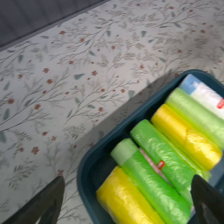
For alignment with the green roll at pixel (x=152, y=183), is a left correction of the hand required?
No
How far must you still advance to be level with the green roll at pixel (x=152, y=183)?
6.8 cm
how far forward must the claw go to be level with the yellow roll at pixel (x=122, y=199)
5.0 cm
